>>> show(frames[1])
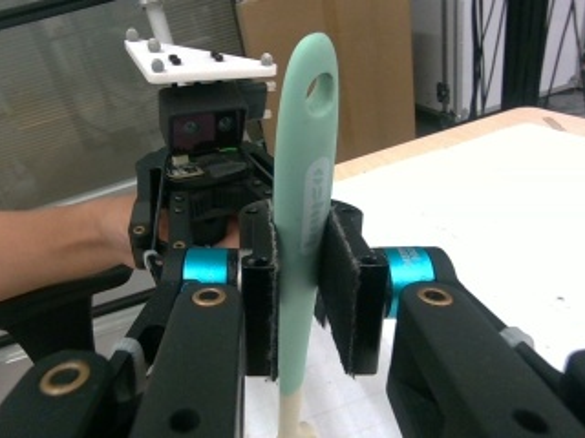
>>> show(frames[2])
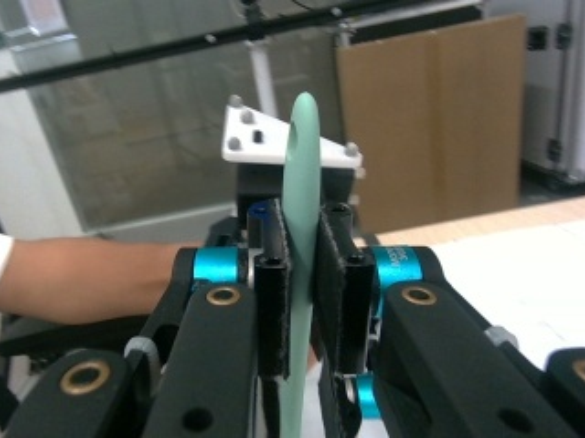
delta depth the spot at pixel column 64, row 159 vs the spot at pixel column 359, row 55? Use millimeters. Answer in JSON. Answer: {"value_mm": 716}
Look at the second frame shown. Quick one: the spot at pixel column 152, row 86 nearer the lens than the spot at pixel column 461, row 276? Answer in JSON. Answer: {"value": false}
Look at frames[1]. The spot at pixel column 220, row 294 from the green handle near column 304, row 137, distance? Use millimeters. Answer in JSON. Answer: {"value_mm": 38}
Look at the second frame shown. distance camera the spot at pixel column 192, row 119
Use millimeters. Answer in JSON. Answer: {"value_mm": 2412}
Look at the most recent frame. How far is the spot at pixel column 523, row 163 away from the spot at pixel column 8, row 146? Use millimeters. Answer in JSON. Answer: {"value_mm": 2994}
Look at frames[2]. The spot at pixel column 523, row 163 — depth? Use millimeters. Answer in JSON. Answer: {"value_mm": 2226}
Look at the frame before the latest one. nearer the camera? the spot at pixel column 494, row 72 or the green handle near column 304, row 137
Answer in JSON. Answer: {"value": "green handle near column 304, row 137"}
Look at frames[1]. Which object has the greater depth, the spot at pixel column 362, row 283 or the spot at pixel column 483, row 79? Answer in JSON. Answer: {"value": "spot at pixel column 483, row 79"}
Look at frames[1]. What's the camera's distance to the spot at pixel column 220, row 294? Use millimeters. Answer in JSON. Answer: {"value_mm": 66}
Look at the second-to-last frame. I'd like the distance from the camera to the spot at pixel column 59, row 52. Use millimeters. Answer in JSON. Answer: {"value_mm": 2053}
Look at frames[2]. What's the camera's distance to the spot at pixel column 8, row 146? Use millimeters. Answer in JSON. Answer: {"value_mm": 2302}
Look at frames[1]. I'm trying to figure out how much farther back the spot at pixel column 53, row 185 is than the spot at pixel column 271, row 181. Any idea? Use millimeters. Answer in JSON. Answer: {"value_mm": 2099}
